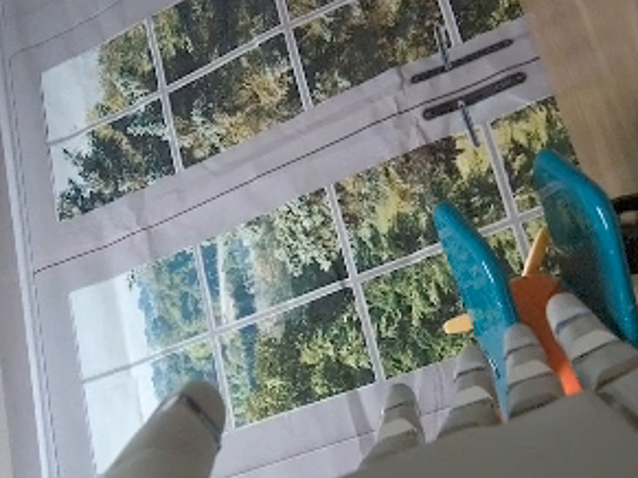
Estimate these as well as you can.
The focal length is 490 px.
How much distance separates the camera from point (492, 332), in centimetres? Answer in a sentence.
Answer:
In this image, the depth of point (492, 332) is roughly 30.3 cm.
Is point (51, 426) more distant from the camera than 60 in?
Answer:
nope
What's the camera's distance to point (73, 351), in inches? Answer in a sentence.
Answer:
Point (73, 351) is at a depth of 28.2 in.
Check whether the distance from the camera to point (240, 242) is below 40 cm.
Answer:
nope
